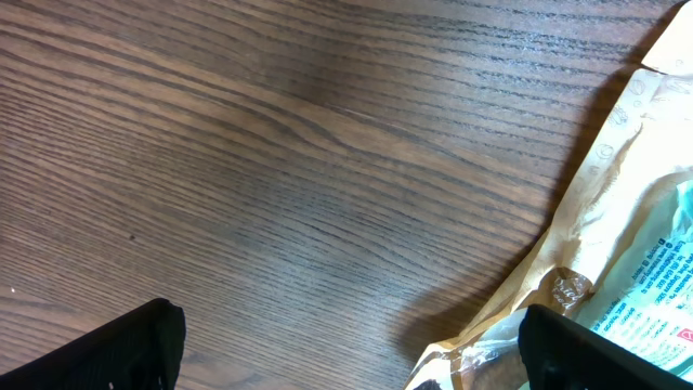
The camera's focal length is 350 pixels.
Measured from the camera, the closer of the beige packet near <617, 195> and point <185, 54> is the beige packet near <617, 195>.
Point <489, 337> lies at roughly 16 centimetres from the camera.
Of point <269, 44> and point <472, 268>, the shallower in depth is point <269, 44>.
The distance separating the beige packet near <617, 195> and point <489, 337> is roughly 8 centimetres.
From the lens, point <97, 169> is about 17 centimetres away.
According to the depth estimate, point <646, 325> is 12 centimetres from the camera.
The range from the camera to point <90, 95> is 16 centimetres.
